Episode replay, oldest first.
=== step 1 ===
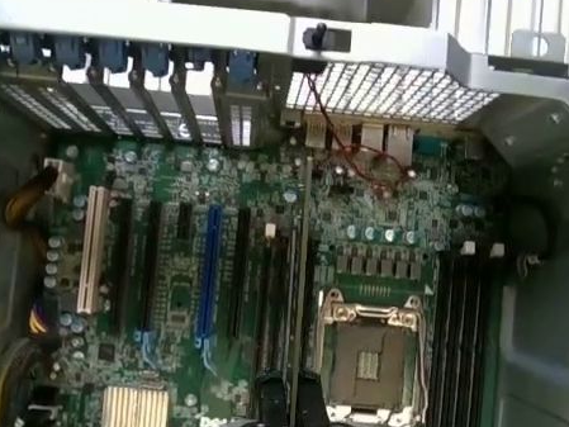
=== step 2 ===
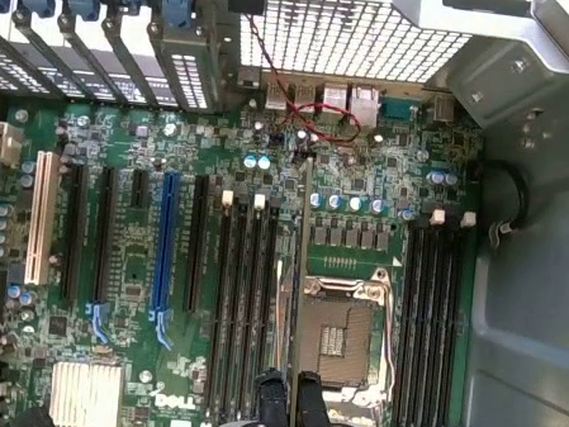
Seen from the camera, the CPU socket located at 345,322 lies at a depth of 32.9 centimetres.
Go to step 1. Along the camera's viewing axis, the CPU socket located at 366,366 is 34.3 centimetres out.
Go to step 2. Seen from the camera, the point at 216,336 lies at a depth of 32.0 centimetres.
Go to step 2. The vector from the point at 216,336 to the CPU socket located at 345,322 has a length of 8.6 centimetres.
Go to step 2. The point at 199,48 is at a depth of 23.5 centimetres.
